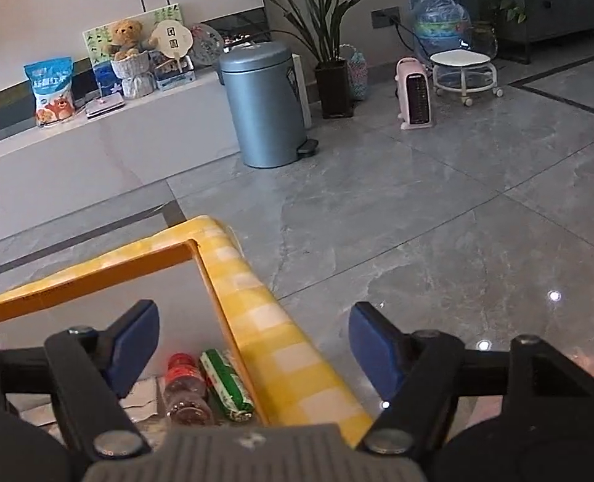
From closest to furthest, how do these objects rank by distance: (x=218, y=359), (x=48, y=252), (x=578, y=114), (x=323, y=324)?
(x=218, y=359)
(x=323, y=324)
(x=48, y=252)
(x=578, y=114)

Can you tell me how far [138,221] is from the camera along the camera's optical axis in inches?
55.05

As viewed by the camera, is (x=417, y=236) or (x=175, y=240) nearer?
(x=175, y=240)

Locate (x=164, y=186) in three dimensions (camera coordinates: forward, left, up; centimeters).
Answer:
(156.6, 46.0, 18.7)

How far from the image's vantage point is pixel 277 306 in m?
0.402

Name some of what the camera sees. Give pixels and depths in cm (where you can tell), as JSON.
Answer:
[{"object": "green pack", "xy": [227, 380]}, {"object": "red bottle", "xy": [186, 392], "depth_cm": 28.1}]

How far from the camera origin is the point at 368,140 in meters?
1.597

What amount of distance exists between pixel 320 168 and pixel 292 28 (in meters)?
0.746

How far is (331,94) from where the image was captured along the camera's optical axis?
1786 millimetres

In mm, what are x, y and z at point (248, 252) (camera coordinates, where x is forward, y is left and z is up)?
(1171, 124, -30)

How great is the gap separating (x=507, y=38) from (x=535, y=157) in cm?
113.4

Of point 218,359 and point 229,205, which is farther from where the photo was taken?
point 229,205

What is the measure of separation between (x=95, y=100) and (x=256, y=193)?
748 mm

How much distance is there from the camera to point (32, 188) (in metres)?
1.419

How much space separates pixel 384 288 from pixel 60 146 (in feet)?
3.781

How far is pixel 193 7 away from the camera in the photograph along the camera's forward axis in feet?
5.263

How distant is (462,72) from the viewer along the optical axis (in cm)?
168.1

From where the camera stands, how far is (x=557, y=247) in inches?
38.38
